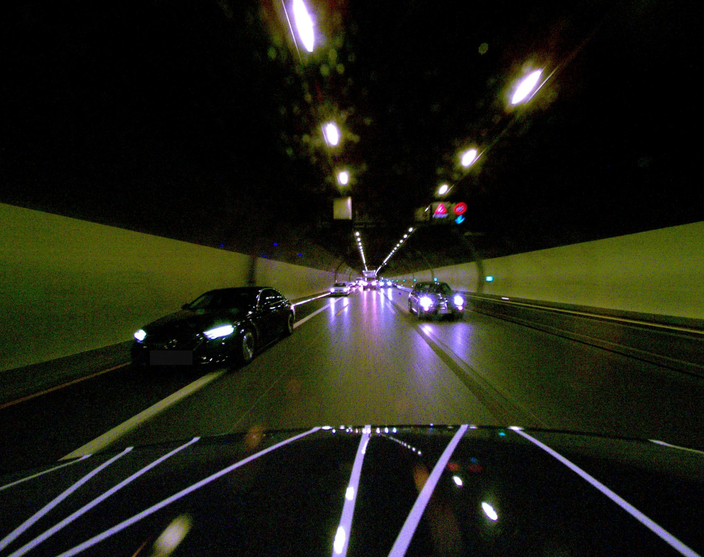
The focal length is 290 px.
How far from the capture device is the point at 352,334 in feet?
29.0

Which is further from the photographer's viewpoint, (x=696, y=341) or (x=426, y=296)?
(x=426, y=296)

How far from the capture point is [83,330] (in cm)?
688

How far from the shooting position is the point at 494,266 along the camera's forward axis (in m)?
22.6

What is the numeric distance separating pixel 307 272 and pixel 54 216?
78.7 feet

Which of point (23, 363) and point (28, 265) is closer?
point (23, 363)

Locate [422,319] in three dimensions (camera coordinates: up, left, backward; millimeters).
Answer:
(-1661, -2921, -11392)

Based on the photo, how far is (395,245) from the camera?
5135 cm

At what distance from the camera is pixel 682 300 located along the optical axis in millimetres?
8538

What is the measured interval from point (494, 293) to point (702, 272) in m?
14.3

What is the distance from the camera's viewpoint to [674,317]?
28.3ft

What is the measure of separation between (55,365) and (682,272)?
55.7 ft

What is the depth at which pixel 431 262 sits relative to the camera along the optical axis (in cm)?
4311

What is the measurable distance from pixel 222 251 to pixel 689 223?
16753 mm

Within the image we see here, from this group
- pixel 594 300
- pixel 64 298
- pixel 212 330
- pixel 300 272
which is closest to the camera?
pixel 212 330

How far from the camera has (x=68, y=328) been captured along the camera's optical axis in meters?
6.59

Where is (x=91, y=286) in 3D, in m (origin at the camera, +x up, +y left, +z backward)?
(-0.20, 6.23, -7.27)

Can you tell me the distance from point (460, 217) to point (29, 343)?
19.3 metres

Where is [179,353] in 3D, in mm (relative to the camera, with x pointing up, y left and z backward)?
(-1199, 2743, -4755)

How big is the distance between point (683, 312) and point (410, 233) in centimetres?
2918

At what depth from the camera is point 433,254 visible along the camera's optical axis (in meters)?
38.6

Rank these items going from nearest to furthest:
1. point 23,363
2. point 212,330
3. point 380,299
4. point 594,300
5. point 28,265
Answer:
point 212,330, point 23,363, point 28,265, point 594,300, point 380,299
